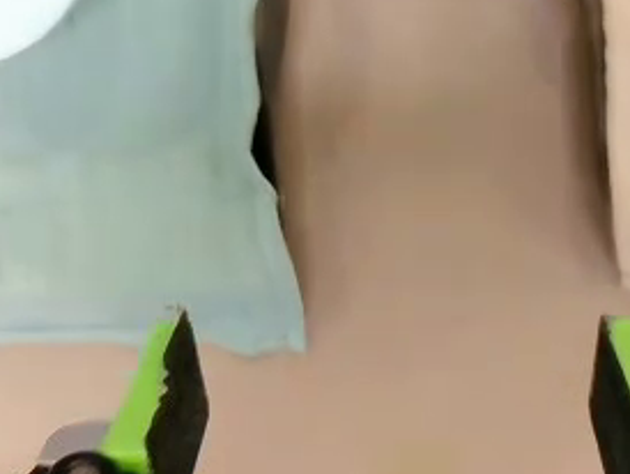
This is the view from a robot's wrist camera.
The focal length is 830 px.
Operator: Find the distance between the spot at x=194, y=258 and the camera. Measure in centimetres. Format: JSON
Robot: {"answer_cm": 36.7}
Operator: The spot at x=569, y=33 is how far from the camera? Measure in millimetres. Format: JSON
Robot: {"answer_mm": 330}
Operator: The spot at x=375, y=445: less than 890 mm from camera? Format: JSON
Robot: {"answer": true}
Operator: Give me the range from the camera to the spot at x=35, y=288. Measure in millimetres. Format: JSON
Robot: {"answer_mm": 382}
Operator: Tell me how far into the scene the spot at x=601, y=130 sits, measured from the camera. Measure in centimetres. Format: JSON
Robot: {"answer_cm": 34.4}
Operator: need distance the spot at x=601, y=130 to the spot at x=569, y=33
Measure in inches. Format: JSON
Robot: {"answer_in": 1.8}
